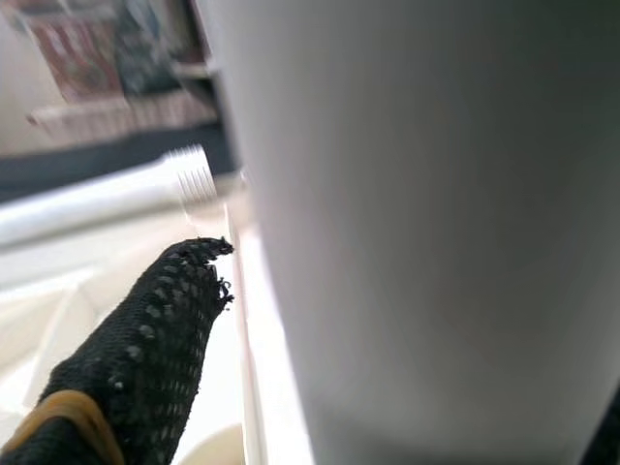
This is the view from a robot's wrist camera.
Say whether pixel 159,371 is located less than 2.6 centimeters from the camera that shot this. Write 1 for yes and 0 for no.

0

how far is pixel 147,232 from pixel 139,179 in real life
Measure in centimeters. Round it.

Roughly 4 centimeters.

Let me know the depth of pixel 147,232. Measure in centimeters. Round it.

Roughly 30 centimeters.

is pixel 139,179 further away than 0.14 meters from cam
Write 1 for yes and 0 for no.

1

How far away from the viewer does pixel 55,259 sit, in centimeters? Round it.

Roughly 29 centimeters.

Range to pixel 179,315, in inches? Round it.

Roughly 3 inches.

